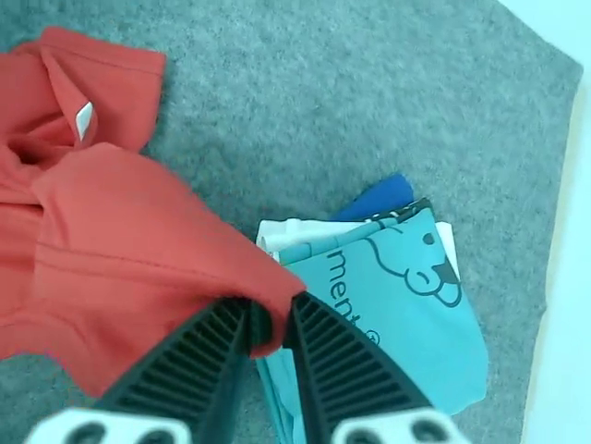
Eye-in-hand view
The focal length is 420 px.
| camera-to-point (135, 373) distance | 87 millimeters |
| nearer the camera, point (184, 305) or point (57, 135) | Point (184, 305) |
| point (453, 213) camera range | 407 millimeters |
| farther from camera (point (217, 397) vs point (452, 273)) | Point (452, 273) |
| viewer distance to point (560, 136) | 487 millimeters |
| est. distance point (560, 136) to point (184, 305) | 502 millimeters |
